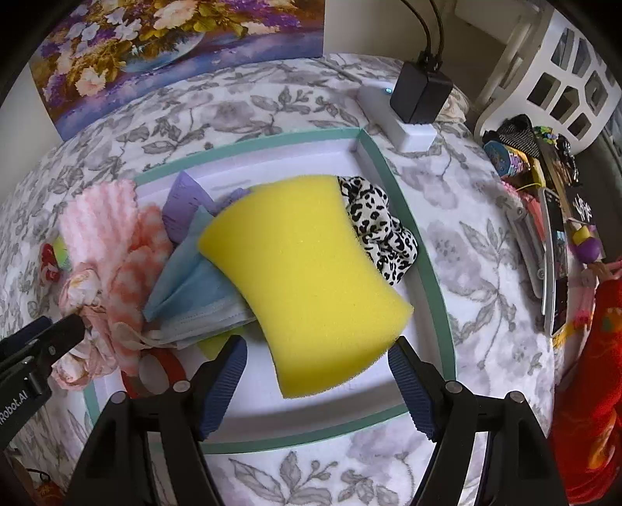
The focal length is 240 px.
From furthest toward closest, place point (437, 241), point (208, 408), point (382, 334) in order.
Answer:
point (437, 241), point (382, 334), point (208, 408)

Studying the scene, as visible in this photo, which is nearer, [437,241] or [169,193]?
[169,193]

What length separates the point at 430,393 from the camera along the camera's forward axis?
68mm

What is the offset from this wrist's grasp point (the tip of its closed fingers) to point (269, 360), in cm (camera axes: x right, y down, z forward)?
(-3.4, 2.5, 3.1)

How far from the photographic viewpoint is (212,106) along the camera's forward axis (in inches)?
9.45

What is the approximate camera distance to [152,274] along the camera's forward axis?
0.474 feet

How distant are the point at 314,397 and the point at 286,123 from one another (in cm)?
27.3

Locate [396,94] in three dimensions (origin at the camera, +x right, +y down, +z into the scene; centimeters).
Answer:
(8.8, -19.3, 19.3)

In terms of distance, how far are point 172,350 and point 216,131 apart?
23.7 centimetres

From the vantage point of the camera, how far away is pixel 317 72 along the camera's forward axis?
0.275 m

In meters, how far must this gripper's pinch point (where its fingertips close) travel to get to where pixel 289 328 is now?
0.023

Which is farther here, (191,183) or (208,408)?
(191,183)

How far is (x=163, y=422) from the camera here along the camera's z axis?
52mm

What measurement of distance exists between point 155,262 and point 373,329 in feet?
0.504

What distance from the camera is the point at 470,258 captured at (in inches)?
7.74

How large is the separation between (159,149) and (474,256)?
1.225 ft

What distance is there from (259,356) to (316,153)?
0.626ft

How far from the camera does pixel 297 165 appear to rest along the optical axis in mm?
211

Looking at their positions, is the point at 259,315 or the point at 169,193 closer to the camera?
the point at 259,315

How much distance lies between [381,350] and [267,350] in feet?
0.277

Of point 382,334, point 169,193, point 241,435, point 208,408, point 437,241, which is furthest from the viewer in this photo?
point 437,241

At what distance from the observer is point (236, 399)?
0.493ft

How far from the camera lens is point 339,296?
11.6 cm

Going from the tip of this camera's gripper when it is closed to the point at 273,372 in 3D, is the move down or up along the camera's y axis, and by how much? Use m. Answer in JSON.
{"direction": "down", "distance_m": 0.033}

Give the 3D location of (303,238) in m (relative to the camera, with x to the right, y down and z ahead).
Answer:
(-0.006, -0.018, 0.118)

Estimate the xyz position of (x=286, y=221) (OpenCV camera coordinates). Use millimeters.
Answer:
(-14, -26, 117)

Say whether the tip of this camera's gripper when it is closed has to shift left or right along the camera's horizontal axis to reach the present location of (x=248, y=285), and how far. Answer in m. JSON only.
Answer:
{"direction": "left", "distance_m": 0.034}
